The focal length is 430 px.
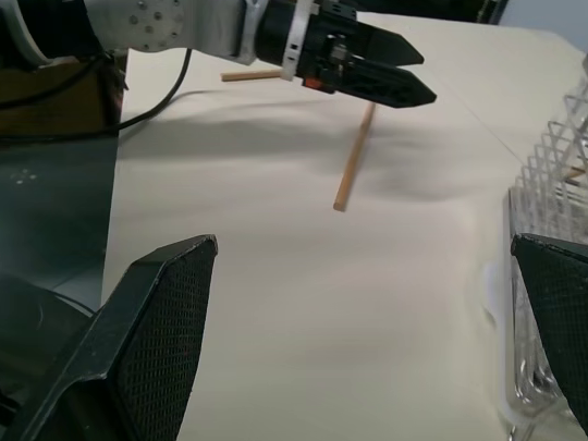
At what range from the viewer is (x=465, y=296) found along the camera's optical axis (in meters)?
0.293

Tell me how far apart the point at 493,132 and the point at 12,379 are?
0.527 meters

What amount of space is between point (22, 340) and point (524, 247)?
1.286 feet

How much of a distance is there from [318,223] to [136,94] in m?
0.243

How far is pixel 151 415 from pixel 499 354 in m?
0.245

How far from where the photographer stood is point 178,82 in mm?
447

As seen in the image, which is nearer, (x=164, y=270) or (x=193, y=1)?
(x=164, y=270)

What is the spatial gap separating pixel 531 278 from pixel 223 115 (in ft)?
1.207

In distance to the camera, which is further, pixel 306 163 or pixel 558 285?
pixel 306 163

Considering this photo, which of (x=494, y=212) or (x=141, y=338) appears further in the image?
(x=494, y=212)

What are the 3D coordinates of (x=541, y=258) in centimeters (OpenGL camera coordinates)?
(5.2, -0.8, -8.9)

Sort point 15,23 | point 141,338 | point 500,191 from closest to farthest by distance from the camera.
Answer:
point 141,338, point 15,23, point 500,191

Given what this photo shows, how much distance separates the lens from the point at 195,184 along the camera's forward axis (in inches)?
13.22

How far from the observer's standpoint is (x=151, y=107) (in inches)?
16.34

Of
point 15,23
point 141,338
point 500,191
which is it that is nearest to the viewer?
point 141,338

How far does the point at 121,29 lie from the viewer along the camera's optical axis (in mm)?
298

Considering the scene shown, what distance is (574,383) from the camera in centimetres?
7.6

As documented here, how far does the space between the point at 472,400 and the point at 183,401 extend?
20.7 cm

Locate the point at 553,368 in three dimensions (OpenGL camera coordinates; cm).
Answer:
(5.1, -2.9, -8.3)

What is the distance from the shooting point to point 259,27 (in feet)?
1.012

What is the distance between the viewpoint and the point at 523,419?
8.41 inches

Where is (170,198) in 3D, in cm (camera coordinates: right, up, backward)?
(-9.1, 1.6, -32.1)

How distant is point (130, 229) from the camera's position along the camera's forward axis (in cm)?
29.6
